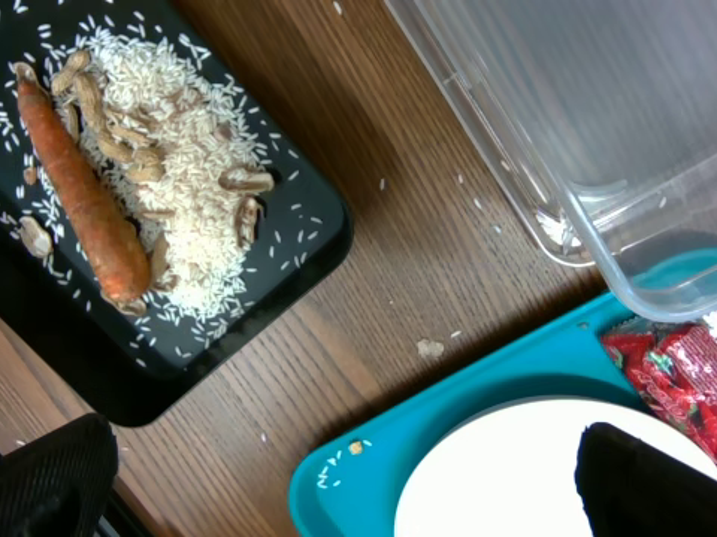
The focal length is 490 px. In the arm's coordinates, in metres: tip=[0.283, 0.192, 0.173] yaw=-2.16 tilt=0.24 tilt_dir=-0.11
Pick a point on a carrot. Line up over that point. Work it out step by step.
Carrot: at (105, 231)
Going straight down, the gripper lands at: (383, 252)
Error right in the picture ~ -0.144 m
Error up in the picture ~ 0.013 m
Picture right, in the arm's axes = (cos(yaw), sin(yaw)) = (cos(-2.16), sin(-2.16)) = (-0.556, -0.831)
Picture up, in the arm's axes = (-sin(yaw), cos(yaw)) = (0.831, -0.556)
Move = error right * picture right + error up * picture up = -0.144 * (-0.556, -0.831) + 0.013 * (0.831, -0.556) = (0.091, 0.112) m
New position = tip + move = (0.283, 0.192) + (0.091, 0.112) = (0.374, 0.304) m
Length of the move = sqrt(0.091**2 + 0.112**2) = 0.144 m
Lined up already (within 0.02 m)? 0.144 >= 0.02, so no
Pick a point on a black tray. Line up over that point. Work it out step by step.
Black tray: at (129, 379)
Going straight down, the gripper lands at: (383, 252)
Error right in the picture ~ -0.154 m
Error up in the picture ~ -0.083 m
Picture right, in the arm's axes = (cos(yaw), sin(yaw)) = (cos(-2.16), sin(-2.16)) = (-0.556, -0.831)
Picture up, in the arm's axes = (-sin(yaw), cos(yaw)) = (0.831, -0.556)
Move = error right * picture right + error up * picture up = -0.154 * (-0.556, -0.831) + (-0.083) * (0.831, -0.556) = (0.017, 0.174) m
New position = tip + move = (0.283, 0.192) + (0.017, 0.174) = (0.300, 0.366) m
Length of the move = sqrt(0.017**2 + 0.174**2) = 0.175 m
Lined up already (within 0.02 m)? 0.175 >= 0.02, so no
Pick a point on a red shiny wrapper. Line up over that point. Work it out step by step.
Red shiny wrapper: at (672, 363)
Going straight down, the gripper lands at: (383, 252)
Error right in the picture ~ 0.143 m
Error up in the picture ~ -0.044 m
Picture right, in the arm's axes = (cos(yaw), sin(yaw)) = (cos(-2.16), sin(-2.16)) = (-0.556, -0.831)
Picture up, in the arm's axes = (-sin(yaw), cos(yaw)) = (0.831, -0.556)
Move = error right * picture right + error up * picture up = 0.143 * (-0.556, -0.831) + (-0.044) * (0.831, -0.556) = (-0.116, -0.094) m
New position = tip + move = (0.283, 0.192) + (-0.116, -0.094) = (0.167, 0.098) m
Length of the move = sqrt((-0.116)**2 + (-0.094)**2) = 0.149 m
Lined up already (within 0.02 m)? 0.149 >= 0.02, so no
